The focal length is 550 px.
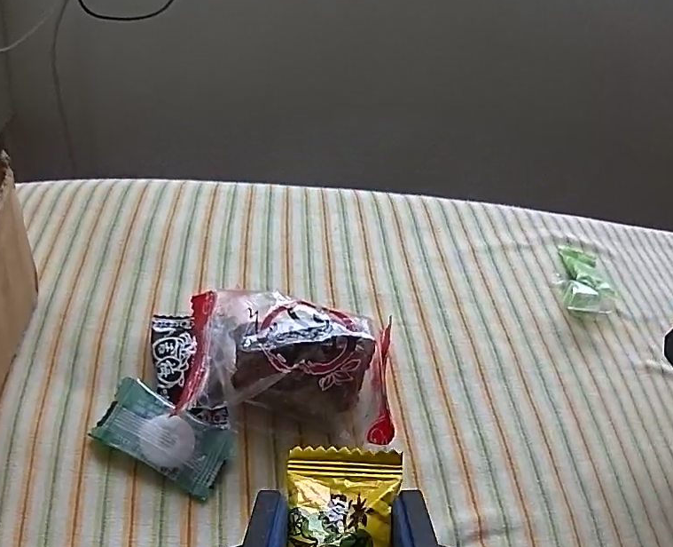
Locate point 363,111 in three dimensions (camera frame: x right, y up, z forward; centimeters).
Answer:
(3.2, 20.4, 66.3)

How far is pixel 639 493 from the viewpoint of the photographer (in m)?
0.18

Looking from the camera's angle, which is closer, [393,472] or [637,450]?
[393,472]

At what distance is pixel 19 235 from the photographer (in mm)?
180

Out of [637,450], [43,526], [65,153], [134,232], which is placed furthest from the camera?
[65,153]

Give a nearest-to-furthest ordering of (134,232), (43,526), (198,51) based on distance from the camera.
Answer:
(43,526)
(134,232)
(198,51)

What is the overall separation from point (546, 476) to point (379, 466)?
0.10 m

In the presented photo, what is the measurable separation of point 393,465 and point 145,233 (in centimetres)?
17.9

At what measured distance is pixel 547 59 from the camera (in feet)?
2.08

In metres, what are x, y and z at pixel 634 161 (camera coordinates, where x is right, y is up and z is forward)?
(0.448, 0.188, 0.736)

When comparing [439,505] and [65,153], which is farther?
[65,153]

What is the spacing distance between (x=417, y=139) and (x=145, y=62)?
0.35m

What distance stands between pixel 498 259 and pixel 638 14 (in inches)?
22.35

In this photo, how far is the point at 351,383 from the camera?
0.562 ft

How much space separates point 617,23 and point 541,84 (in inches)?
5.65

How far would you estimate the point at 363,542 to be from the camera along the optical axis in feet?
0.33

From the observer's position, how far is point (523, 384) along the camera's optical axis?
0.701 ft

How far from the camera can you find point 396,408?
19.5 centimetres

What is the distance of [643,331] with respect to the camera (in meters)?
0.26

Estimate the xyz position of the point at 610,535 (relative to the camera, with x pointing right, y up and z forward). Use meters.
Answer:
(0.101, -0.091, 0.164)

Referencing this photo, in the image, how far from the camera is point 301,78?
2.061ft

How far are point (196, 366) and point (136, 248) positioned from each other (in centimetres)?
8.8

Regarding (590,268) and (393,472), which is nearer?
(393,472)
